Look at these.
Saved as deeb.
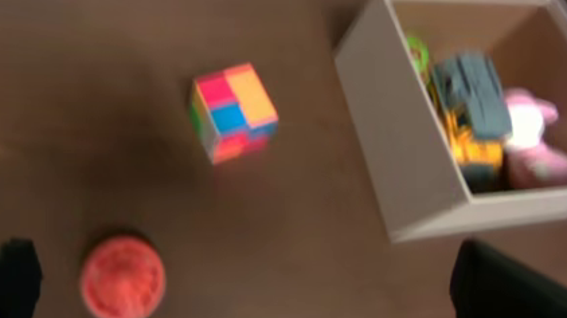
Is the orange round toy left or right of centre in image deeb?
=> Left.
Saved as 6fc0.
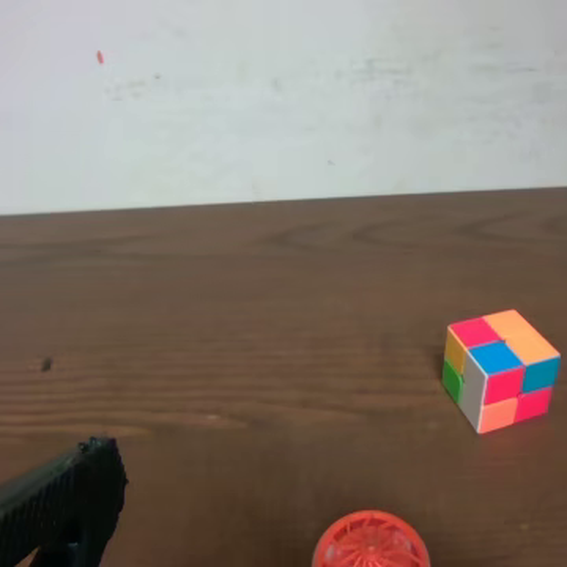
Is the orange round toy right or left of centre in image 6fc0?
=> Right.
